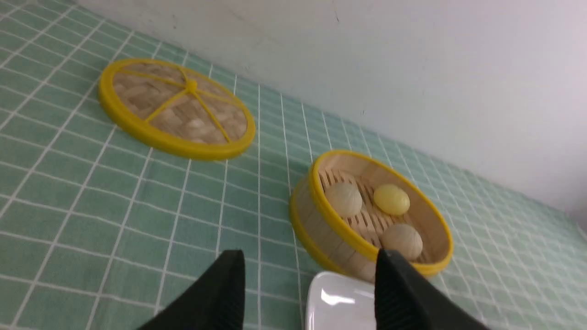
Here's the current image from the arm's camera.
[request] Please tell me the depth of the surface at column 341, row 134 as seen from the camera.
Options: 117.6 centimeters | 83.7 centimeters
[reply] 83.7 centimeters
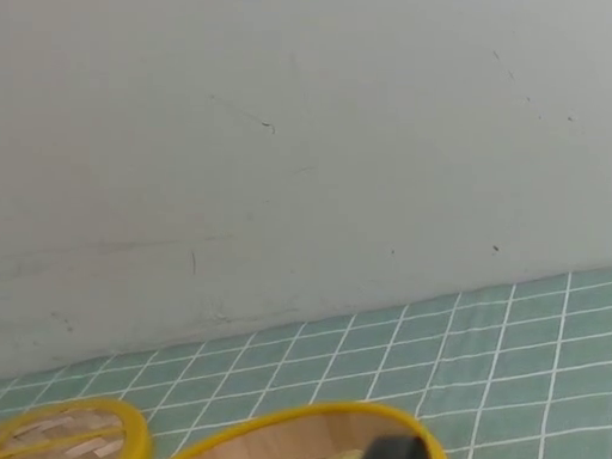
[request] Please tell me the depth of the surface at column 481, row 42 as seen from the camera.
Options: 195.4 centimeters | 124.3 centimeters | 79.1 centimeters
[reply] 79.1 centimeters
